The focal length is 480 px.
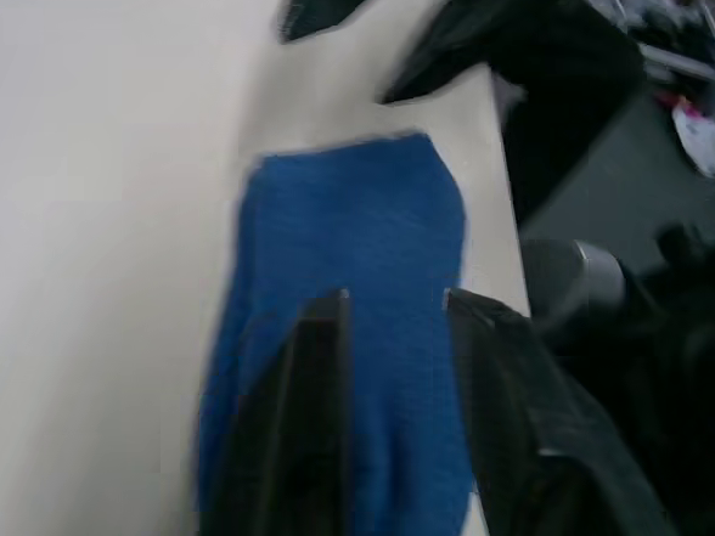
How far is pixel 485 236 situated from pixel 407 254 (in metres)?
0.05

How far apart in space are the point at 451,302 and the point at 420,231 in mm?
108

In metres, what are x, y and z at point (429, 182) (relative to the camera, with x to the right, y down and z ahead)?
(0.033, -0.039, 0.220)

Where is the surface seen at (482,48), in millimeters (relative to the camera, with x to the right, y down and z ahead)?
(38, -66, 142)

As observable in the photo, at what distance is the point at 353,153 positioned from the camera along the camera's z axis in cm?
22.1

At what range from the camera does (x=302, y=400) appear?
0.07 meters

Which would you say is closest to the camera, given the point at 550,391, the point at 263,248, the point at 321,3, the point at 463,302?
the point at 550,391

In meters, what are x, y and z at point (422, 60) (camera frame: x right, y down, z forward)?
(0.020, -0.063, 0.144)

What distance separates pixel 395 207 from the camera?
0.20 m

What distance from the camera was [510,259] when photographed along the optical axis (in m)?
0.22

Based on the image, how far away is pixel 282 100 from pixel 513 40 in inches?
5.28

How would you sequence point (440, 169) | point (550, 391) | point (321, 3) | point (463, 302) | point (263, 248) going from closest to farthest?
1. point (550, 391)
2. point (463, 302)
3. point (321, 3)
4. point (263, 248)
5. point (440, 169)

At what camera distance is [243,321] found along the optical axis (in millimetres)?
166

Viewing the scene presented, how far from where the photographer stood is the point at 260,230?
0.18 metres

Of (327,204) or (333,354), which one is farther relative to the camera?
(327,204)

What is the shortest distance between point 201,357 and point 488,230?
139 millimetres

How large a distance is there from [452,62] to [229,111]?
0.13m

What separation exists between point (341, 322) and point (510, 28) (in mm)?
111

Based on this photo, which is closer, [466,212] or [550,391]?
[550,391]

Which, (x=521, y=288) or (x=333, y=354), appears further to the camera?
(x=521, y=288)

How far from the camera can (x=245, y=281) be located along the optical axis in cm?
17.5

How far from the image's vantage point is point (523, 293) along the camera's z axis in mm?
209

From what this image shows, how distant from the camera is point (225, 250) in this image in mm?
186
